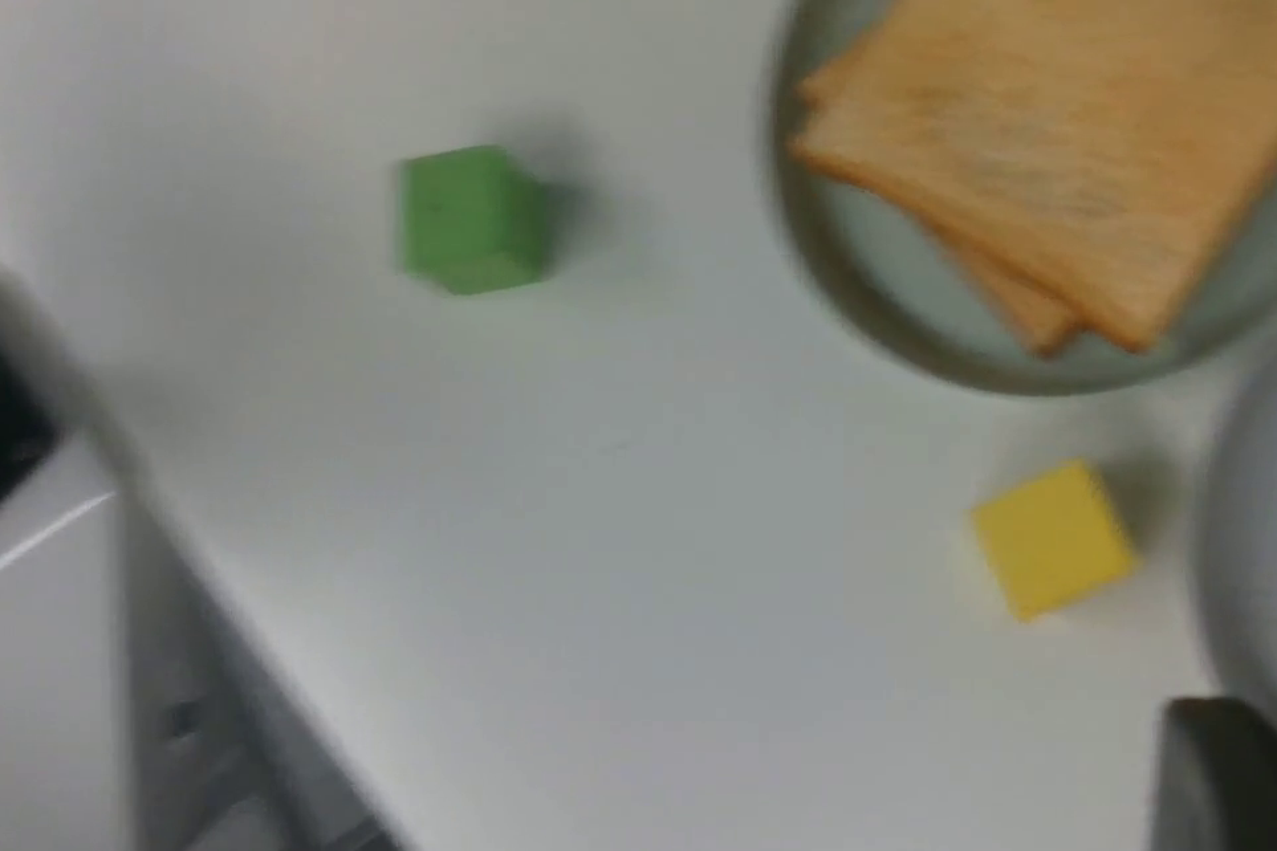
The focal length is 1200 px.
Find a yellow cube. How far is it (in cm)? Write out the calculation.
Pixel: (1050, 532)
Opposite edges: (994, 568), (1114, 512)
Size in the image = √((1114 − 994)² + (568 − 512)²) = 132 px
True size ≈ 3.5 cm
Distance = focal length × true size / size in the image = 1200 × 3.5 / 132 = 31.8 cm
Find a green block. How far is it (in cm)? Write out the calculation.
Pixel: (472, 203)
Opposite edges: (474, 147), (474, 293)
Size in the image = 293 − 147 = 146 px
True size ≈ 4.7 cm
Distance = focal length × true size / size in the image = 1200 × 4.7 / 146 = 38.6 cm
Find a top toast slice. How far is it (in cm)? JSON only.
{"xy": [1080, 127], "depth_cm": 32.7}
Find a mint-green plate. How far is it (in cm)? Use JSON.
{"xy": [885, 276], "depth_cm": 37.6}
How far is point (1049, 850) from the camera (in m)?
0.35
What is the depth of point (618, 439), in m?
0.39
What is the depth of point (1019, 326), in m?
0.35
